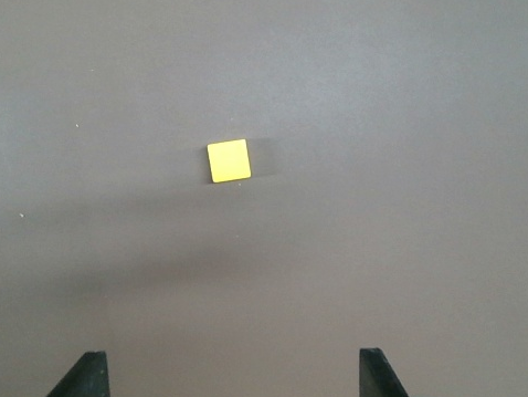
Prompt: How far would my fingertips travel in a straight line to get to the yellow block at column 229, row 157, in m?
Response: 0.411

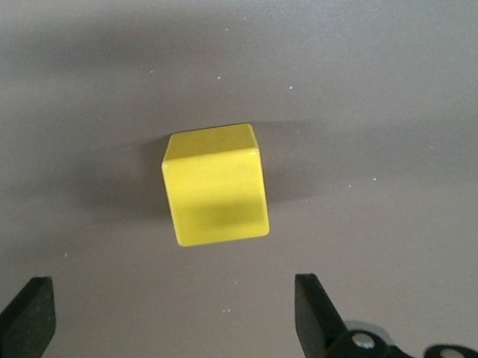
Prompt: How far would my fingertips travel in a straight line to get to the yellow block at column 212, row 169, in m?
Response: 0.063

